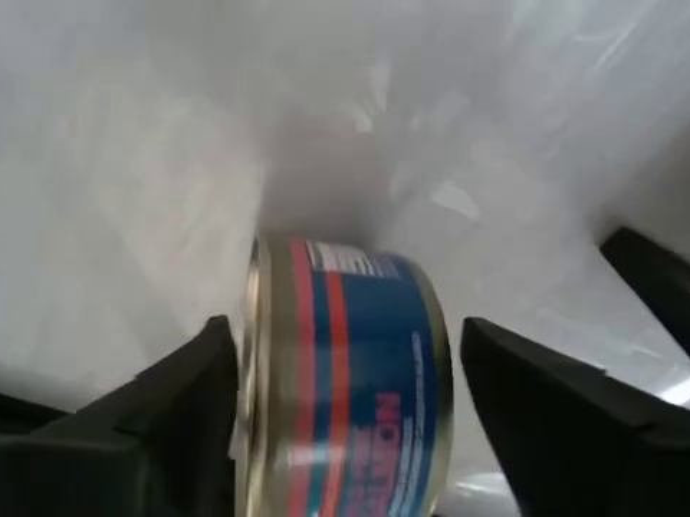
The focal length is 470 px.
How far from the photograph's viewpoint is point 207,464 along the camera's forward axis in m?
0.082

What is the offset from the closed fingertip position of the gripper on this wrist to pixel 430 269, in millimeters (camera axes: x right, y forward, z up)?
(26, 48, 15)

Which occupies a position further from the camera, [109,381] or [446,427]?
[109,381]

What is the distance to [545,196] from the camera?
0.468ft

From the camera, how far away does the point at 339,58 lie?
113mm

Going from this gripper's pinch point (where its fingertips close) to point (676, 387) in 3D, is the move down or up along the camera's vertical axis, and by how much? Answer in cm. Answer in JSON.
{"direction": "down", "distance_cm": 3.7}

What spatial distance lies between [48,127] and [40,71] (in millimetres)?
15

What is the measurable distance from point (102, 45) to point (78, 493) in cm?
10.2

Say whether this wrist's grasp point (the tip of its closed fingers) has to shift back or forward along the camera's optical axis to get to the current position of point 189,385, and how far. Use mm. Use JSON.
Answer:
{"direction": "back", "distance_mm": 38}

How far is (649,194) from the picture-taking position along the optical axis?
145mm

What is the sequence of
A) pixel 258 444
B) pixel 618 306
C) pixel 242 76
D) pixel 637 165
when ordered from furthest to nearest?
1. pixel 618 306
2. pixel 637 165
3. pixel 242 76
4. pixel 258 444

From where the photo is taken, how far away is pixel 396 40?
112 millimetres

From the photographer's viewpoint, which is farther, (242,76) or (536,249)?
(536,249)

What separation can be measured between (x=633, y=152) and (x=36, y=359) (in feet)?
0.710

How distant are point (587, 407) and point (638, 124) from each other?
0.096 m

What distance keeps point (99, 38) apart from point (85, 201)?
48 mm

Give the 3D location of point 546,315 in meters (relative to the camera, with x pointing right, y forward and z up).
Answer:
(0.074, 0.176, -0.021)

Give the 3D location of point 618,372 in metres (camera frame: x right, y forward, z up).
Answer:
(0.114, 0.201, -0.048)

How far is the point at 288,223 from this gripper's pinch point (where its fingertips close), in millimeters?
48

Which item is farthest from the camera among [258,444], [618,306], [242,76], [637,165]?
[618,306]

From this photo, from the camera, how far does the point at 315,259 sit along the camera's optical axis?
0.353ft

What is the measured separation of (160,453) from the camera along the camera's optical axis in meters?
0.062

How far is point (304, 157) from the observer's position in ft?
0.422

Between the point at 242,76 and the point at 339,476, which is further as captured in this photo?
the point at 242,76

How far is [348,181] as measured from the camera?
0.442ft

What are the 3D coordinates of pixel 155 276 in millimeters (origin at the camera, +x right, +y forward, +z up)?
(-63, 151, -6)

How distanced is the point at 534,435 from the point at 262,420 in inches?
1.89
